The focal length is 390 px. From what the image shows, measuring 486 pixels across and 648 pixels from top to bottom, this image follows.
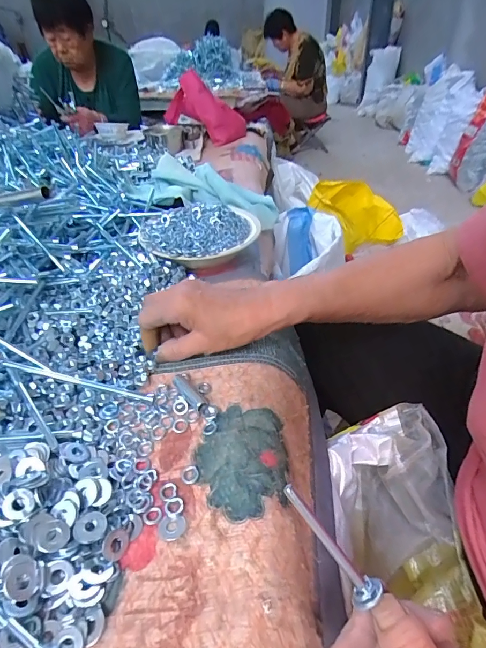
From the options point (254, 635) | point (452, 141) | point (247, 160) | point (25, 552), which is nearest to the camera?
point (254, 635)

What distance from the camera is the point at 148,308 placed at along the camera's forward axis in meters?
0.373

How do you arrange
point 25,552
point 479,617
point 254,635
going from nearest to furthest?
point 254,635 → point 25,552 → point 479,617

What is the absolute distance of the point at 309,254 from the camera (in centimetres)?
95.9

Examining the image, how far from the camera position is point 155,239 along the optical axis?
52.7cm

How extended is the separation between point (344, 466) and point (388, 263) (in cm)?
20.3

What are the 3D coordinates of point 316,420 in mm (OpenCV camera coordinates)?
(76, 101, 408)

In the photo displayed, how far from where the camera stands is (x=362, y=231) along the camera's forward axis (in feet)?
4.131

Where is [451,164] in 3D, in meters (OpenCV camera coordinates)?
(1.114, -0.853, 2.100)

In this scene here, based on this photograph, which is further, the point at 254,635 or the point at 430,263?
the point at 430,263

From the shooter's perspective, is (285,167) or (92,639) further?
(285,167)

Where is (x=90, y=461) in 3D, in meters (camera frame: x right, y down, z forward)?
(-0.117, 0.106, 0.301)

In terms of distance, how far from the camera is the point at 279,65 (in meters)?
2.494

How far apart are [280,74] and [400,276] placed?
2.629m

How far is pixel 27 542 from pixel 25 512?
0.063ft

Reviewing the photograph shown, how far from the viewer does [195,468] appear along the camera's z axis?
0.298 m

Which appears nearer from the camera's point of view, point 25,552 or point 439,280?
point 25,552

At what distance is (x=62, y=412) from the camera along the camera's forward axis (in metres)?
0.341

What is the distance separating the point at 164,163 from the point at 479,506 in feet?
2.250

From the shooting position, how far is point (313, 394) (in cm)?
42.4

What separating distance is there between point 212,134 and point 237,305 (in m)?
0.959

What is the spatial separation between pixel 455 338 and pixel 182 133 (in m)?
0.991

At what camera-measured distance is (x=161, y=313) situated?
36.5 centimetres
